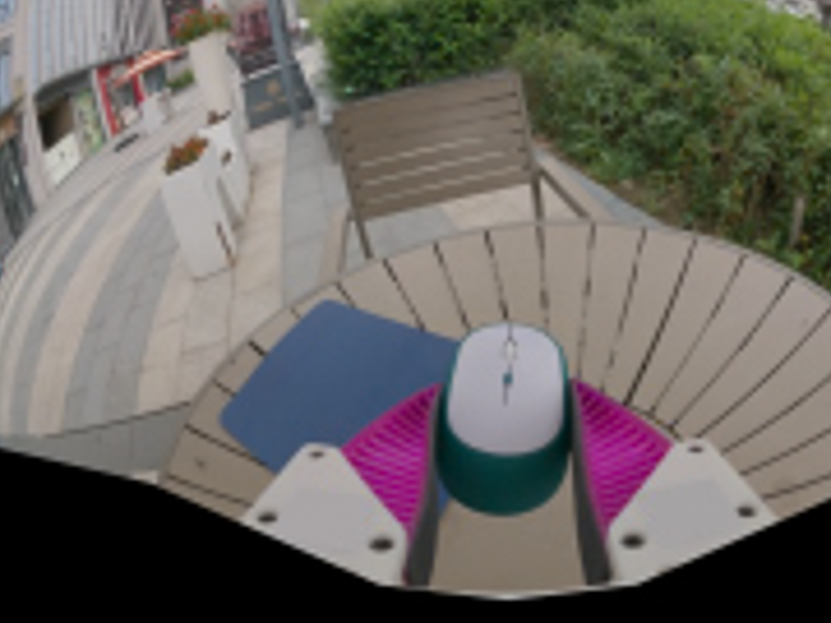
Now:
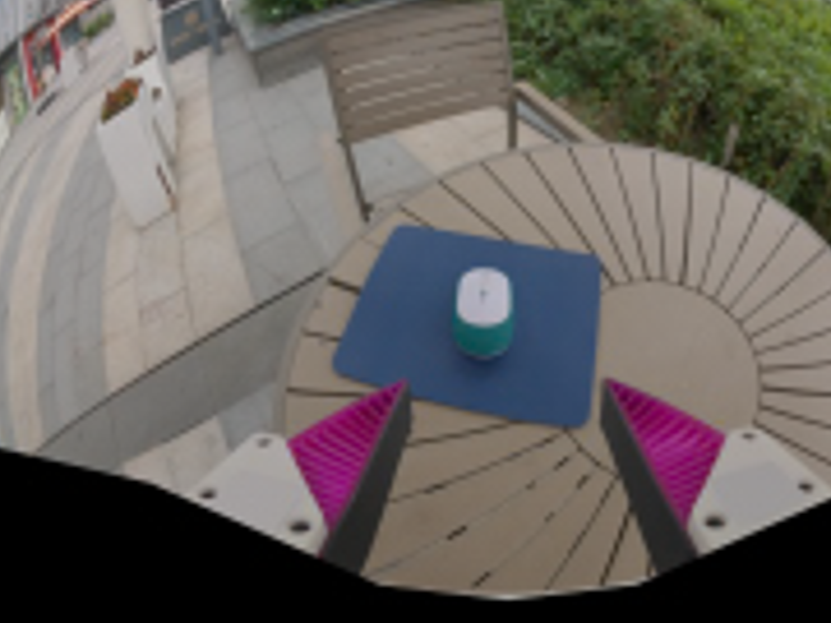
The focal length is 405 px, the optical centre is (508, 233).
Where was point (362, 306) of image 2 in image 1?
[261, 371]
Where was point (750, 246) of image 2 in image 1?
[753, 347]
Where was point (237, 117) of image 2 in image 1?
[306, 189]
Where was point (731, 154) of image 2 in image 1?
[799, 231]
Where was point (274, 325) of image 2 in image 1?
hidden
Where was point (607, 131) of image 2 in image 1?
[670, 215]
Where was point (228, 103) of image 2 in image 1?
[300, 175]
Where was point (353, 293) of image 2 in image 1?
[264, 358]
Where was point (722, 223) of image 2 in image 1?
[718, 316]
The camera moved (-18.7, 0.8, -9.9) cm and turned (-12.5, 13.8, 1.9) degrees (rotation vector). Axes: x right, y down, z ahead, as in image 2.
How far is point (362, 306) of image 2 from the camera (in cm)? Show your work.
In image 1: (261, 371)
Lens distortion: too large to triangulate
Estimated depth ≈ 40.8 cm
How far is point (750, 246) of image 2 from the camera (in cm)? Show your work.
In image 1: (753, 347)
Lens distortion: too large to triangulate
Estimated depth ≈ 50.2 cm
